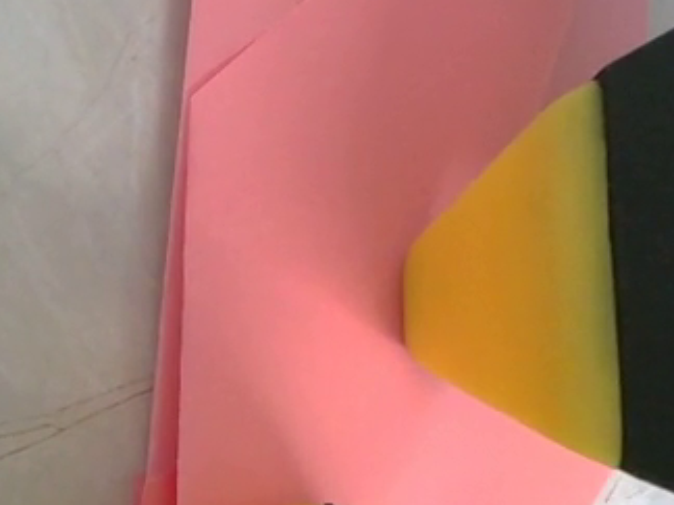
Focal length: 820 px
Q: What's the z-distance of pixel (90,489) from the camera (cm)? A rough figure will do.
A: About 9cm
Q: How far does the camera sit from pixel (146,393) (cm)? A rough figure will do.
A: About 9cm
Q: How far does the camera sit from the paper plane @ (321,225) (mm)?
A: About 106mm
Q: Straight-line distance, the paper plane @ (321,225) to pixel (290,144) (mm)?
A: About 11mm
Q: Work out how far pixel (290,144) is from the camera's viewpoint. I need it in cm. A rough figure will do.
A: About 10cm
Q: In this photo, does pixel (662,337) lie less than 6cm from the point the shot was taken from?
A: No
